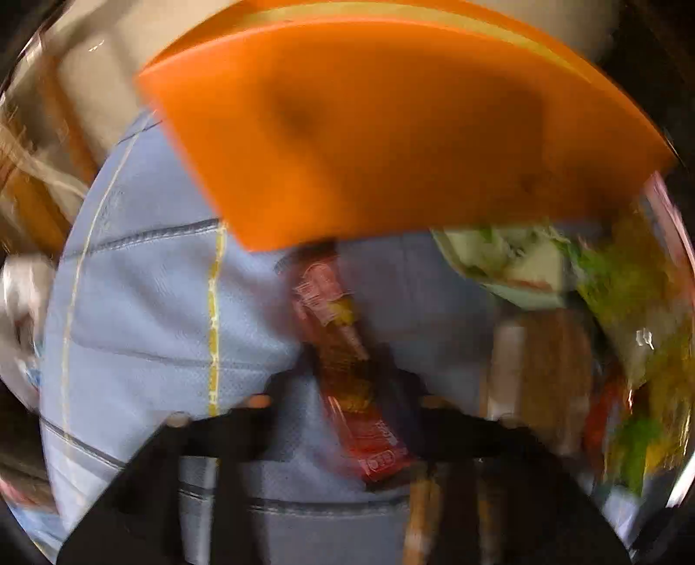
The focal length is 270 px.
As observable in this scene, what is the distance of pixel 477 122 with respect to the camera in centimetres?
8.7

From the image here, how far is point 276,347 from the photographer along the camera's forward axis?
0.136 metres

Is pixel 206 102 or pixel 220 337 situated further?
pixel 220 337

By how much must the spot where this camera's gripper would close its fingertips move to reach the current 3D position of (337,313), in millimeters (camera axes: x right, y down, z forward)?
(-3, -22, 1)

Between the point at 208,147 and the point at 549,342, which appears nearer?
the point at 208,147

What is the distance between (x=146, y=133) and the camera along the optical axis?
0.228m

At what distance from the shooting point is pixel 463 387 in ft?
0.414

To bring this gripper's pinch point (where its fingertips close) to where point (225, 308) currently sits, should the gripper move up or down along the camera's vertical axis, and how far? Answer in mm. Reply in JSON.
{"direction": "up", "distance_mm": 22}

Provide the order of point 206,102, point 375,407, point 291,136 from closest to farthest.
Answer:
1. point 206,102
2. point 291,136
3. point 375,407

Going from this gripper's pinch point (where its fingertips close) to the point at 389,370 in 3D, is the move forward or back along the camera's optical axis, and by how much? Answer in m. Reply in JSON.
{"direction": "back", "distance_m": 0.027}

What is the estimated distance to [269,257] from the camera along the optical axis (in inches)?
6.14

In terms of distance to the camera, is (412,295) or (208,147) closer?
(208,147)

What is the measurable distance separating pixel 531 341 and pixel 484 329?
0.032 meters

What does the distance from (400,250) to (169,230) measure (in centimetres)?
16.7

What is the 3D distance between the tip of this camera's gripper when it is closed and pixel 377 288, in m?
0.043

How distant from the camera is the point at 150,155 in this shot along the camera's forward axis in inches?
8.17

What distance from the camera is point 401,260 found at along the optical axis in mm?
154

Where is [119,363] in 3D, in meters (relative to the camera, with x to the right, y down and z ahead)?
(-0.155, 0.053, 0.130)

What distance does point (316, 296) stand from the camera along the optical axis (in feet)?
0.446

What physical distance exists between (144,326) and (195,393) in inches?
2.40

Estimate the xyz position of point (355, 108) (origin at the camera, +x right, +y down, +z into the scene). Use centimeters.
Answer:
(0.4, -6.4, 8.1)

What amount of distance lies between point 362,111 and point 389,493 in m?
0.170

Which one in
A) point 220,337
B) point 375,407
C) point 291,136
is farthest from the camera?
point 220,337

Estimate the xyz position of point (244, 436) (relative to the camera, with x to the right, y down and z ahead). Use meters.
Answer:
(-0.031, 0.046, 0.070)

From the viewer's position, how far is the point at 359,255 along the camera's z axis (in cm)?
15.5

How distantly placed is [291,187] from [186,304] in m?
0.098

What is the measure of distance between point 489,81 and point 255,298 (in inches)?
6.17
